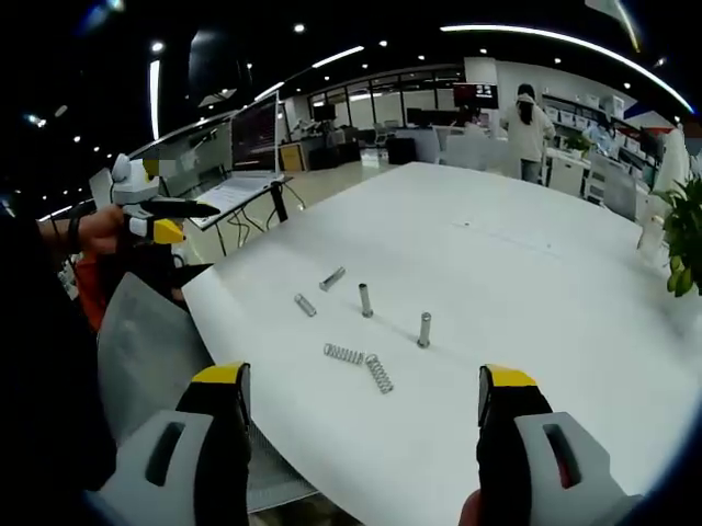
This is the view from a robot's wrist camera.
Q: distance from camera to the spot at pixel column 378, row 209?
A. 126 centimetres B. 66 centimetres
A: B.
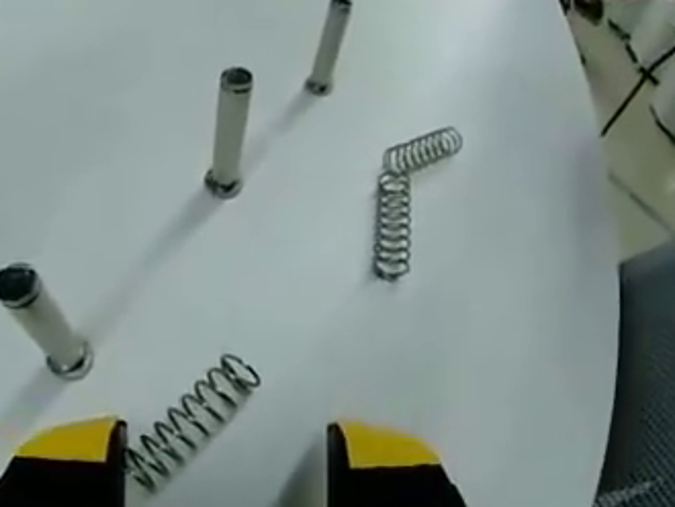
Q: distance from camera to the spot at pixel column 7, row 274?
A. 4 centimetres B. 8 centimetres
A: B.
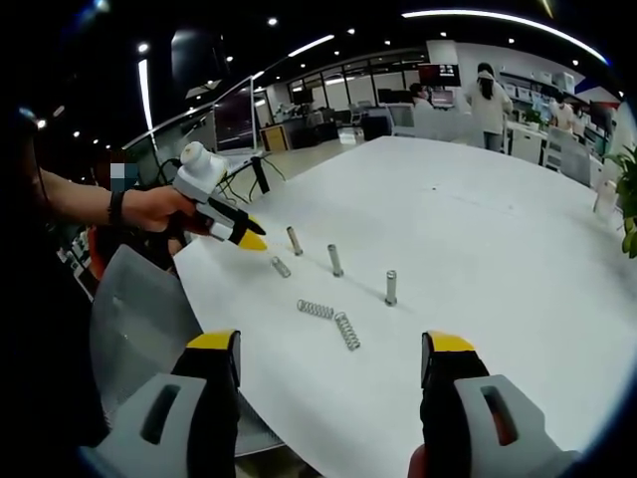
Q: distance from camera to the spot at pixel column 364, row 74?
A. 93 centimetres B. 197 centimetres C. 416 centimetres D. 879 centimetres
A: C.
